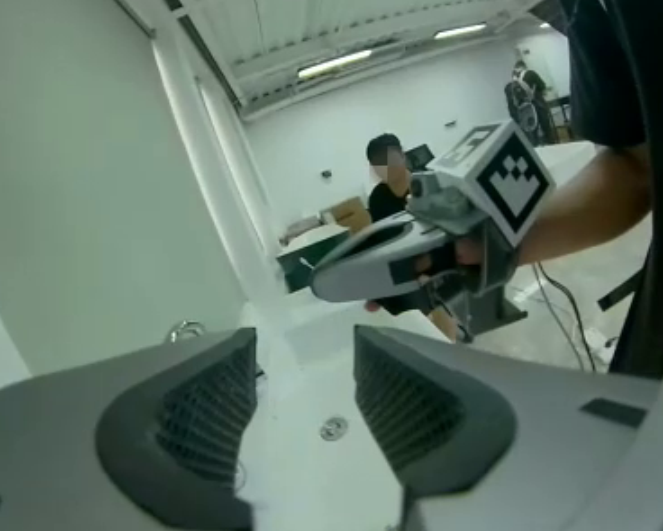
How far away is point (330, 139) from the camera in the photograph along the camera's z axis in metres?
4.495

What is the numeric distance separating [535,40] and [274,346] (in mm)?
7728

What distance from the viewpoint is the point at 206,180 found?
5.074 feet

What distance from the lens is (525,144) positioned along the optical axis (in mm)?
166

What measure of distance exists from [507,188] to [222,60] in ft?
10.015

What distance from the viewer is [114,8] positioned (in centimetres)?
72.3

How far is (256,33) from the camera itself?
214.8 centimetres

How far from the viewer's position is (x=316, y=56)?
2.961 meters

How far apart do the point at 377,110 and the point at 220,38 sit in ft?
10.570

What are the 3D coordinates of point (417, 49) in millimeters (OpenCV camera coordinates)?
(1693, -3883, 3897)

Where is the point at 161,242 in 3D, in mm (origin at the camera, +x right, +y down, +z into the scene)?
(-641, -64, 922)

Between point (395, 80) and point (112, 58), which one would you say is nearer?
point (112, 58)

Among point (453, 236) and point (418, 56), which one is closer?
point (453, 236)

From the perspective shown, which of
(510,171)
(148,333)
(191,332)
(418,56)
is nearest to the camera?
(510,171)

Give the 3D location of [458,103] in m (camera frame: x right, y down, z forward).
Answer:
(2.635, -3.105, 4.547)

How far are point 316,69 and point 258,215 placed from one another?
7.587ft

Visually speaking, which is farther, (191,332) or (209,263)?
(209,263)

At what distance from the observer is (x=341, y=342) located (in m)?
0.876

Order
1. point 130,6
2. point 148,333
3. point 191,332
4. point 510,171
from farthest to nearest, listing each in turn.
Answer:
point 130,6 > point 148,333 > point 191,332 > point 510,171

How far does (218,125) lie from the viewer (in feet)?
7.584

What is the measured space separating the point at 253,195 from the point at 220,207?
3.499 feet

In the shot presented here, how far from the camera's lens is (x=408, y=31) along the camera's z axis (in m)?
3.360

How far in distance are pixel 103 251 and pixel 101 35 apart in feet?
3.200
